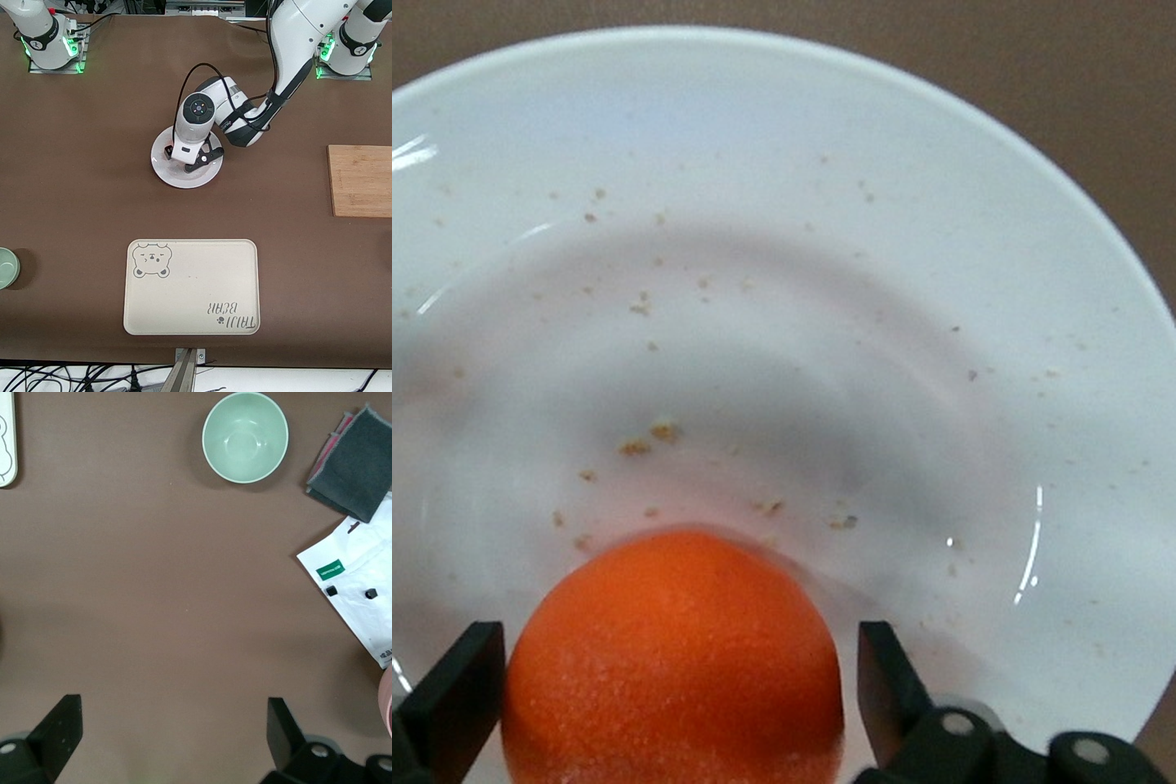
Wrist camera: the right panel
the glossy white plate located at column 685, row 245 distance from fingertips = 99 millimeters
